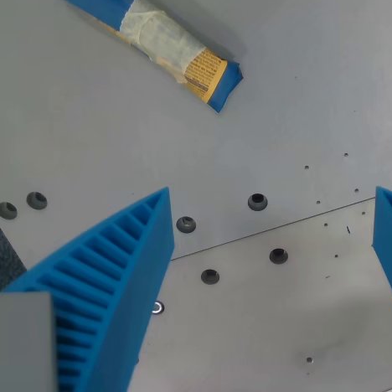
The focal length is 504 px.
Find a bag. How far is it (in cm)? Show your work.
Pixel: (159, 40)
Edges: (139, 50), (165, 13)
Apparent span = √((165 - 139)² + (50 - 13)²) = 45 px
Physical span ≈ 3.3 cm
Distance from the camera = focal length × physical span / apparent span = 504 × 3.3 / 45 = 37.0 cm
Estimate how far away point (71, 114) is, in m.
0.42
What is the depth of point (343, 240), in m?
0.48
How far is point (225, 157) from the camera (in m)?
0.44
